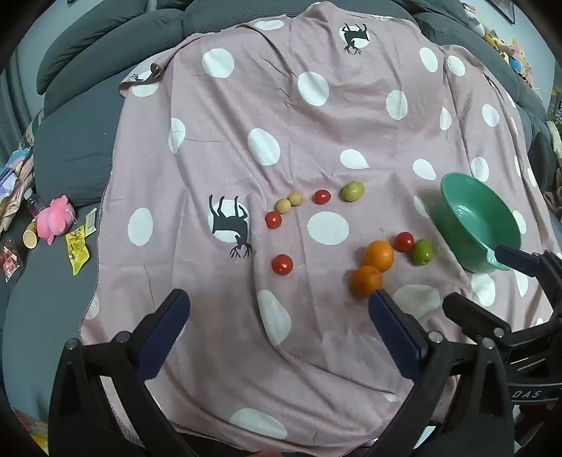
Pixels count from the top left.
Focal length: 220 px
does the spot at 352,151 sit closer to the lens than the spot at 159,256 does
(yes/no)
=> No
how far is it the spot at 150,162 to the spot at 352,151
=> 41.8 cm
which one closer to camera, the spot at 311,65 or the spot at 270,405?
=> The spot at 270,405
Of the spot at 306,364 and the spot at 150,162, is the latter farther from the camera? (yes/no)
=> Yes
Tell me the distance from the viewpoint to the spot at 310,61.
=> 31.7 cm
